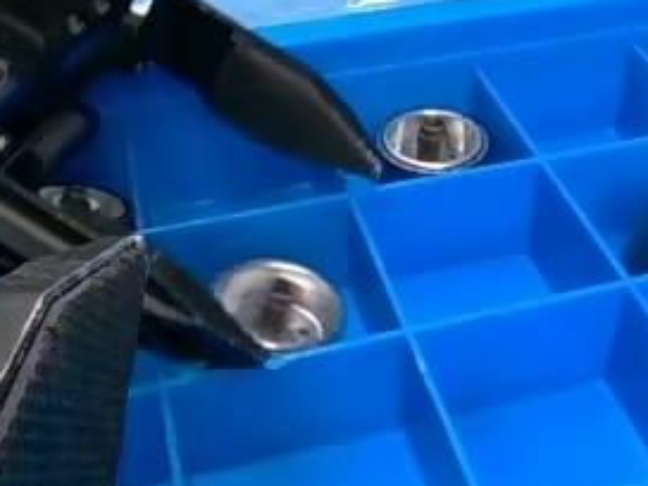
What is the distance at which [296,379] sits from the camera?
0.203 m

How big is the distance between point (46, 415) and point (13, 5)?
159mm

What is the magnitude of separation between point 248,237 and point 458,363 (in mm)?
60

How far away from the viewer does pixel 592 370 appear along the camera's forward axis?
22.1cm

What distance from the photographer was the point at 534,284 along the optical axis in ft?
0.818

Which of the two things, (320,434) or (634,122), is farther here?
(634,122)

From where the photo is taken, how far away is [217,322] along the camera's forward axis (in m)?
0.197

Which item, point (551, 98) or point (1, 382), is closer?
point (1, 382)

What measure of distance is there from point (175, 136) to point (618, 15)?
0.136 metres

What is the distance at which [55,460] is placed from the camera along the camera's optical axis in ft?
0.249

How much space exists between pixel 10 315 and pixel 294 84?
0.544ft

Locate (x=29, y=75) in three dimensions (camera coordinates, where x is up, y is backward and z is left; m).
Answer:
(0.037, -0.208, 0.066)

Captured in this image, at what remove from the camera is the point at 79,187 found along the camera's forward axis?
0.250 m

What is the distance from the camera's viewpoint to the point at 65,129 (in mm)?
227

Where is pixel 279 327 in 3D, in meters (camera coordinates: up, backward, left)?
(-0.020, -0.224, 0.010)

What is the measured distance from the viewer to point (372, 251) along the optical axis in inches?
8.96

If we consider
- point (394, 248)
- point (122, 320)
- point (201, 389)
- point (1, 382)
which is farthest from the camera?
point (394, 248)

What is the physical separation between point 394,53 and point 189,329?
0.110 meters

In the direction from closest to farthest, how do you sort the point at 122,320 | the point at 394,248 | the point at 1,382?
the point at 1,382, the point at 122,320, the point at 394,248

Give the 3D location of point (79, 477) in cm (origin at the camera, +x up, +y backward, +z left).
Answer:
(-2.0, -8.1, 2.1)

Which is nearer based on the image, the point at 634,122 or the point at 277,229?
the point at 277,229

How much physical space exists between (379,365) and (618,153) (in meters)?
0.092

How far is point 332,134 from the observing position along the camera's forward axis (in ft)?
0.784
